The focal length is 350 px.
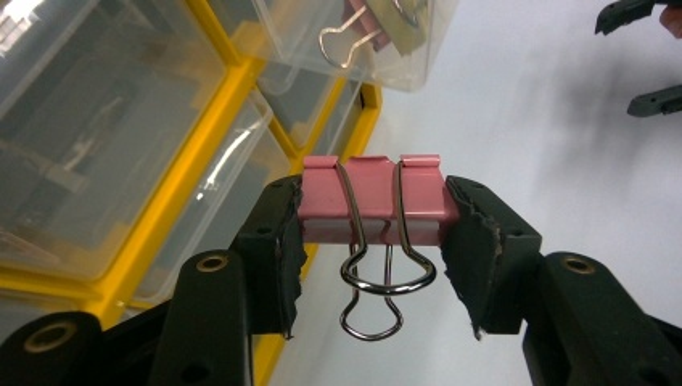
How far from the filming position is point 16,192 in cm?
10.7

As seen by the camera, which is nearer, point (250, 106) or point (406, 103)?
point (250, 106)

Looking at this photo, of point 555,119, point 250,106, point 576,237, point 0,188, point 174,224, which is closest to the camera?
point 0,188

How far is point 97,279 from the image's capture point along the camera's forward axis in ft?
0.457

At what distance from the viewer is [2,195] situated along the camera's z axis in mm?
104

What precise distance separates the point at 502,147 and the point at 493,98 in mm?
62

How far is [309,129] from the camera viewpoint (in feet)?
0.860

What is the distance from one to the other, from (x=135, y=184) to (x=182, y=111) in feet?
0.122

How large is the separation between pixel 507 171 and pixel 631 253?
4.89 inches

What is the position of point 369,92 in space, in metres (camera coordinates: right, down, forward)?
(0.029, -0.105, 0.363)

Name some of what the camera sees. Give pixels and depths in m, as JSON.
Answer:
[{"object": "pink binder clip", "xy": [370, 200], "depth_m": 0.086}]

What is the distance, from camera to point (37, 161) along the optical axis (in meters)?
0.110

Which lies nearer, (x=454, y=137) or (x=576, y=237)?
(x=576, y=237)

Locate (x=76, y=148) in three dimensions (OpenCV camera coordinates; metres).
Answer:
(-0.091, -0.015, 0.119)

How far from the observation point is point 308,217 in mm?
85

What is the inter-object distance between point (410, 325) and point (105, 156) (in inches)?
10.69

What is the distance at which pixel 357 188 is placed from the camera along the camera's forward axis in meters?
0.088

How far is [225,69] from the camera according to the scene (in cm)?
17.0
